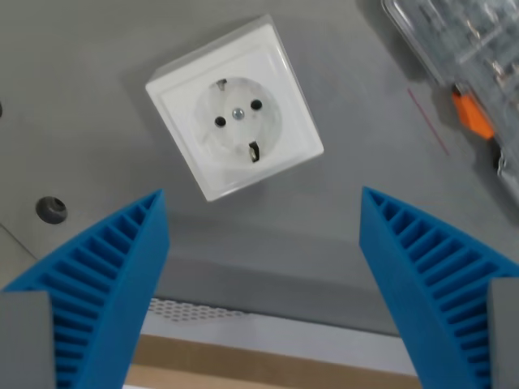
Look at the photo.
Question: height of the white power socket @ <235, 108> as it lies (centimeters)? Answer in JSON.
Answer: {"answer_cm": 5}

